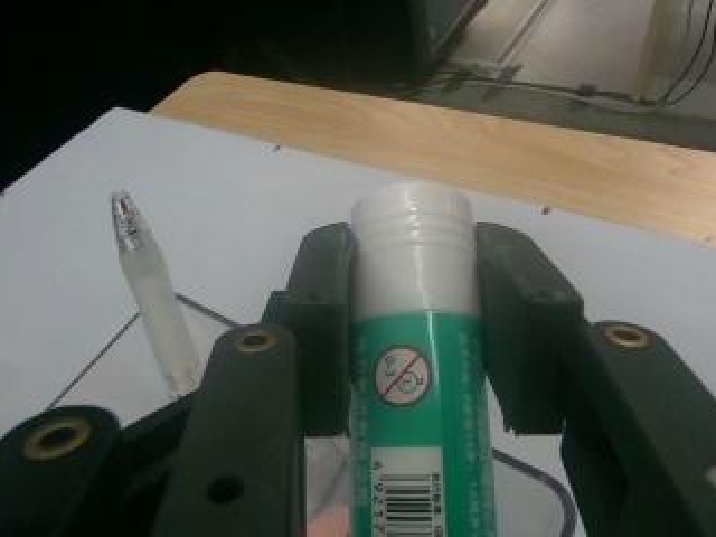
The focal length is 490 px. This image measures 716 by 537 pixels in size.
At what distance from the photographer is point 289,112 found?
434 millimetres

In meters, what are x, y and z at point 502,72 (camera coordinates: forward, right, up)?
(1.606, 0.485, 0.656)

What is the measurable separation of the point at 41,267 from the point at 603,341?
1.204 ft

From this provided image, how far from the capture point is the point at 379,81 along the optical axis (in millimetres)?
1477

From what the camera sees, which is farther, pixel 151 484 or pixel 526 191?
pixel 526 191

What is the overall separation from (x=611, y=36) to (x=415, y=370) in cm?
194.2

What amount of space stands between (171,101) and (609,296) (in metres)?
0.439

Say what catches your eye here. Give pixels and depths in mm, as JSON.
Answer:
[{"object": "whitish pen", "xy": [151, 296], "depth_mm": 142}, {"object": "glue stick", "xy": [412, 370], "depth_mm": 84}]

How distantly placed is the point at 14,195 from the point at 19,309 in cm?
13.7

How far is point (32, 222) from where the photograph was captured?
37.3 cm

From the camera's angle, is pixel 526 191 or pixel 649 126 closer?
pixel 526 191

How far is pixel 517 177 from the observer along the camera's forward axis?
1.069 ft

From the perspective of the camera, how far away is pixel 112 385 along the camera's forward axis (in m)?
0.262

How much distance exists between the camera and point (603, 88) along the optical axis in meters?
1.451

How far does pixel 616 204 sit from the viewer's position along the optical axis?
0.963ft

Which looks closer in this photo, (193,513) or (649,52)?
(193,513)

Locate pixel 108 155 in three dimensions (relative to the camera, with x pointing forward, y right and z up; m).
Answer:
(0.412, -0.207, 0.094)

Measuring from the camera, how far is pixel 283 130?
1.368 feet
